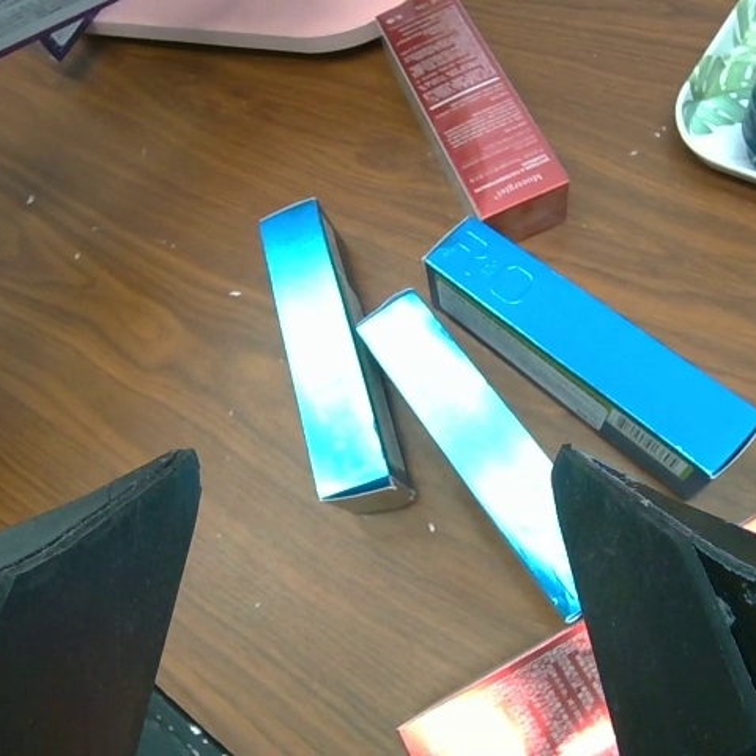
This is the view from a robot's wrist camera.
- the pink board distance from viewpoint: 18.9 inches
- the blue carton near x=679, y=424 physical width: 2.2 inches
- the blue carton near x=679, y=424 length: 7.3 inches
